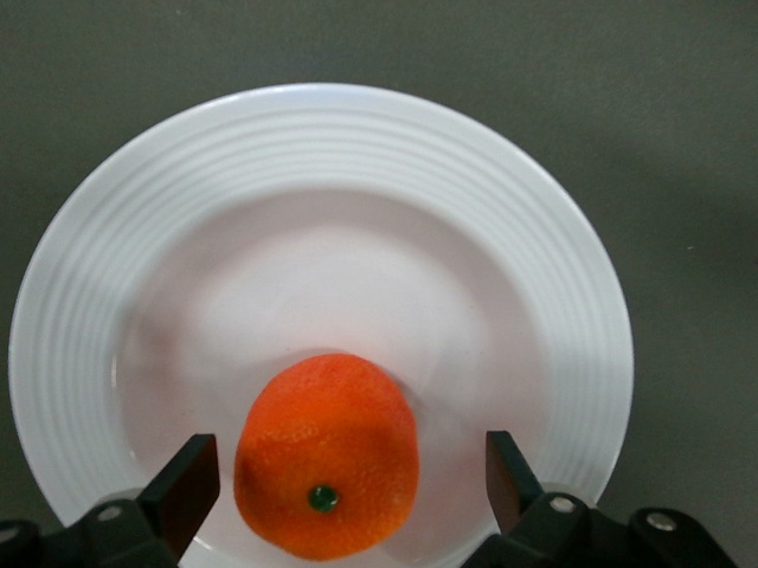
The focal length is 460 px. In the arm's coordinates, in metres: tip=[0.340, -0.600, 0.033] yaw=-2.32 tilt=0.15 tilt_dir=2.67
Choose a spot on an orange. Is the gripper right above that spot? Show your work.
Orange: pixel (327, 456)
Spot straight below the gripper: (353, 462)
Error right in the picture ≈ -0.007 m
Error up in the picture ≈ 0.018 m
Picture right, in the arm's axes = (cos(yaw), sin(yaw)) = (cos(-2.32), sin(-2.32)) = (-0.681, -0.732)
Picture up, in the arm's axes = (-sin(yaw), cos(yaw)) = (0.732, -0.681)
Move = error right × picture right + error up × picture up = -0.007 × (-0.681, -0.732) + 0.018 × (0.732, -0.681) = (0.018, -0.007) m
New position = tip + move = (0.340, -0.600) + (0.018, -0.007) = (0.358, -0.607) m
Distance to move = √(0.018² + (-0.007)²) = 0.019 m
Lined up (within 0.02 m)? 0.019 < 0.02, so yes
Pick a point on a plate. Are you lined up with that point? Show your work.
Plate: pixel (320, 178)
Spot straight below the gripper: (353, 462)
Error right in the picture ≈ -0.007 m
Error up in the picture ≈ 0.100 m
Picture right, in the arm's axes = (cos(yaw), sin(yaw)) = (cos(-2.32), sin(-2.32)) = (-0.681, -0.732)
Picture up, in the arm's axes = (-sin(yaw), cos(yaw)) = (0.732, -0.681)
Move = error right × picture right + error up × picture up = -0.007 × (-0.681, -0.732) + 0.100 × (0.732, -0.681) = (0.078, -0.063) m
New position = tip + move = (0.340, -0.600) + (0.078, -0.063) = (0.418, -0.663) m
Distance to move = √(0.078² + (-0.063)²) = 0.100 m
Lined up (within 0.02 m)? 0.100 ≥ 0.02, so no
